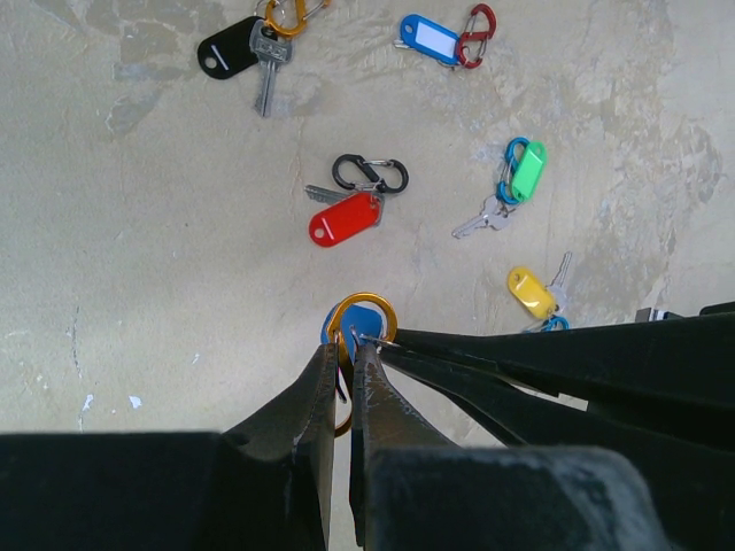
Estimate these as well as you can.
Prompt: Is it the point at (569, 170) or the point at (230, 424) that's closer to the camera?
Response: The point at (230, 424)

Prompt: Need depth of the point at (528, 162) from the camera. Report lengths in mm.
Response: 330 millimetres

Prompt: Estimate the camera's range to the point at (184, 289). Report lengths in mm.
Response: 246 millimetres

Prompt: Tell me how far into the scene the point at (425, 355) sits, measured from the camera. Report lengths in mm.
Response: 150 millimetres

